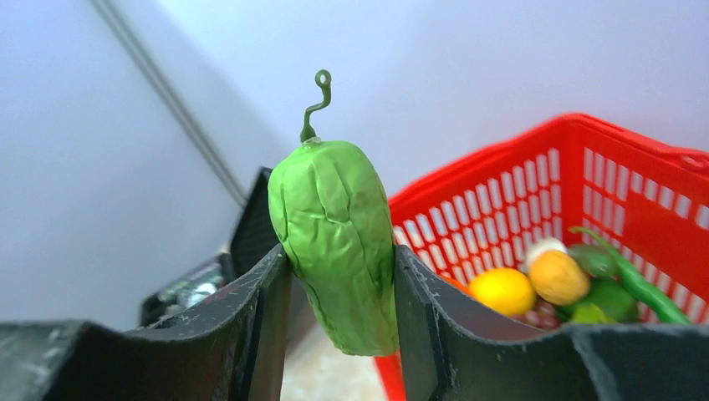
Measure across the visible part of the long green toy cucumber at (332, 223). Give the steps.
Actual size ≈ 4.1 cm
Edge pixels: (284, 246), (386, 198)
Apparent size = √((386 - 284)² + (246 - 198)²) = 113 px
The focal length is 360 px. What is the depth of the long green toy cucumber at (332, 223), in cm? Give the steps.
Depth = focal length · actual size / apparent size = 360 · 4.1 / 113 = 13.1 cm
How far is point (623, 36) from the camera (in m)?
0.371
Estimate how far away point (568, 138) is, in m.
0.413
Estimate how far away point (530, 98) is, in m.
0.459
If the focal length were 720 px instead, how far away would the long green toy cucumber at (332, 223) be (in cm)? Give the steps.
Depth = focal length · actual size / apparent size = 720 · 4.1 / 113 = 26.1 cm
